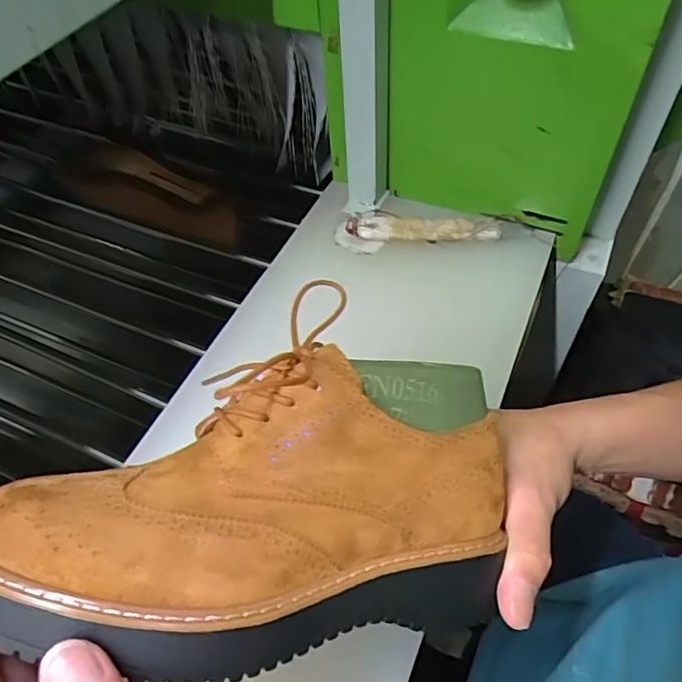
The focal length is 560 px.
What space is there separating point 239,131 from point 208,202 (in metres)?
0.085

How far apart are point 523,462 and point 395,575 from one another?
109mm

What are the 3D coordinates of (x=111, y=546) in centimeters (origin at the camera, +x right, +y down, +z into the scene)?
(-8.7, 7.8, 21.3)

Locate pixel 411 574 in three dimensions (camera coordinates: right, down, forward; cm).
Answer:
(3.2, 10.6, 25.4)

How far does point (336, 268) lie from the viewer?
542 mm

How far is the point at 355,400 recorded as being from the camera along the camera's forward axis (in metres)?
0.257

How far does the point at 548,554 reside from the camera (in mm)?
280

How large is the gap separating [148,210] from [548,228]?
1.434 feet

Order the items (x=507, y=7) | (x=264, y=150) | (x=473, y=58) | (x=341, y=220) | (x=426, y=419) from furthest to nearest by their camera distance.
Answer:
(x=264, y=150)
(x=341, y=220)
(x=473, y=58)
(x=507, y=7)
(x=426, y=419)

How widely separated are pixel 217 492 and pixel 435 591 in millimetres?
111

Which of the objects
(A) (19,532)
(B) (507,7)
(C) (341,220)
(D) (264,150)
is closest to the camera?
(A) (19,532)

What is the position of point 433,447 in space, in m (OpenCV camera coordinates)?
(0.045, 0.052, 0.272)

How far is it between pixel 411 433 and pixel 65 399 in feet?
2.255

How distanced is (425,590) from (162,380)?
58.9 cm

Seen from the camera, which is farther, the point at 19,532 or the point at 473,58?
the point at 473,58

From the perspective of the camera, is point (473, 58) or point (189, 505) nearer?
point (189, 505)

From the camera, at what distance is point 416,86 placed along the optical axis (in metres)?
0.500

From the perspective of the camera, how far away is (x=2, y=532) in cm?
21.3

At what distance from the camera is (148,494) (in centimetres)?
23.4

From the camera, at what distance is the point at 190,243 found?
65.5cm

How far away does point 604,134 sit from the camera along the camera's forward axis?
49.2 centimetres

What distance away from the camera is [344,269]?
0.541 m
